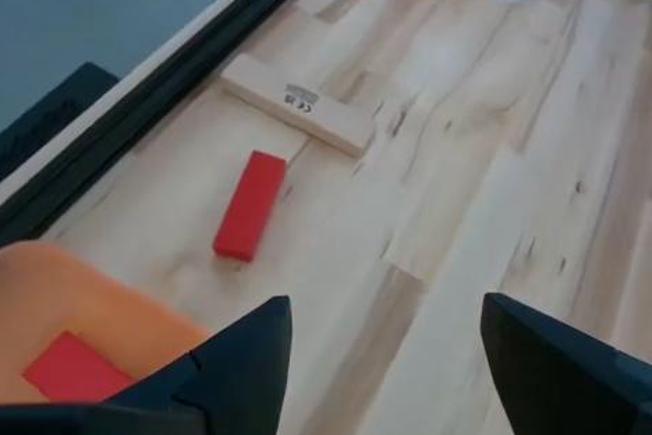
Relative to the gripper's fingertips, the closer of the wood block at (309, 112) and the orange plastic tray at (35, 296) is the orange plastic tray.
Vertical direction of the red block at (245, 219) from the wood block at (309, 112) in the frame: down
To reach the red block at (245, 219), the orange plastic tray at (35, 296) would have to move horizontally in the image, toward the right.
